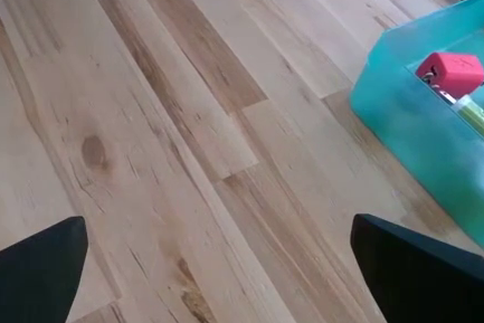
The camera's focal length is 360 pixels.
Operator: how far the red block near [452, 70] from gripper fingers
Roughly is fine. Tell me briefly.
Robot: 31 cm in a straight line.
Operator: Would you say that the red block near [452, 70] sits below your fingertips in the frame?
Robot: No.
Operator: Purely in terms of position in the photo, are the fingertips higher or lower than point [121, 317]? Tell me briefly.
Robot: The fingertips are higher in the photo.
